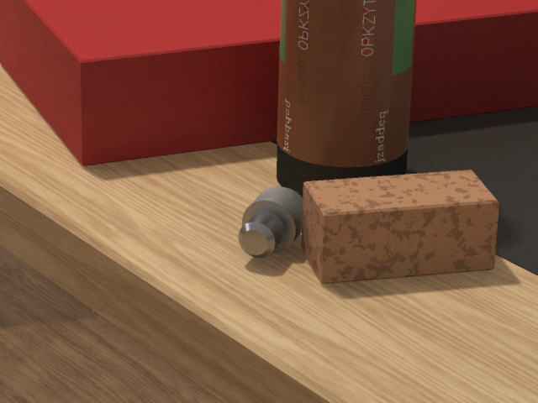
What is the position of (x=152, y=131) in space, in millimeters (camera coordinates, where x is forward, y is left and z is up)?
(753, 45, 27)

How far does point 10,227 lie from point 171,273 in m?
0.10

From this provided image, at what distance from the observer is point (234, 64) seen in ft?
2.48

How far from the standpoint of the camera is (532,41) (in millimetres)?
804

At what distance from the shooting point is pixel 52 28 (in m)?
0.76

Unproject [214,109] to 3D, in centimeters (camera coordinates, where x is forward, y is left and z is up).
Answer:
(75.9, 2.1, 3.6)

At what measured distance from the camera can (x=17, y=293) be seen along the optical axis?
2.56 metres

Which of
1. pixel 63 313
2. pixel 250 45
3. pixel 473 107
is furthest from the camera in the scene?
pixel 63 313

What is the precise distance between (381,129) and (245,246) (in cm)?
7.9

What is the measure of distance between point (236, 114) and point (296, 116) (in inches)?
2.13

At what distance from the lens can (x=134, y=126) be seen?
749 millimetres

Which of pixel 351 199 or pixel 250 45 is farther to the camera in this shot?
pixel 250 45

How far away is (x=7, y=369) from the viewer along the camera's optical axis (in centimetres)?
236.5

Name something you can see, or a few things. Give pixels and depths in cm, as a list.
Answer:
- plug (271, 222): 66.7 cm

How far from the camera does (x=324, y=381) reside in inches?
23.52

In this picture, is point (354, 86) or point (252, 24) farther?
point (252, 24)

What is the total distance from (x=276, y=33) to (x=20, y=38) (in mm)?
117

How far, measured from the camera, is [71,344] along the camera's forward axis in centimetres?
242.8
